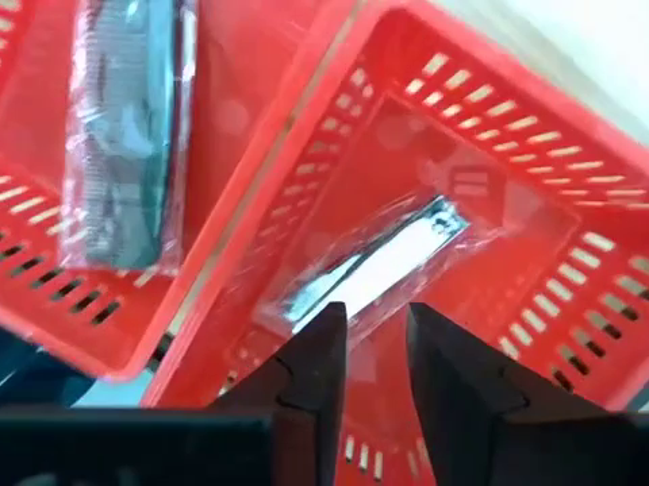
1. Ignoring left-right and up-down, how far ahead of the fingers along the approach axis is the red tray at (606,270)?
Close to 3.7cm.
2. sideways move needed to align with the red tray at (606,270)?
Something like 8.0cm right.
